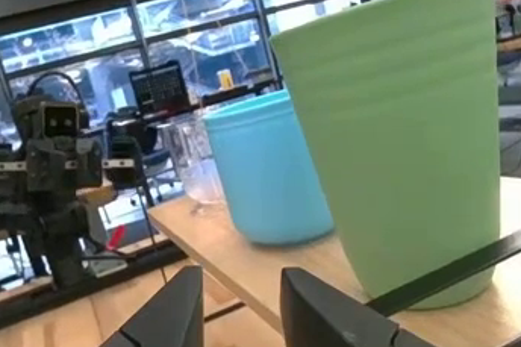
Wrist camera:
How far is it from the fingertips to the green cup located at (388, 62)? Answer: 102 millimetres in a straight line.
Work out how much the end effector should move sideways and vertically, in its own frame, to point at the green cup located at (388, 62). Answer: Move the gripper 51 millimetres right and 42 millimetres up.
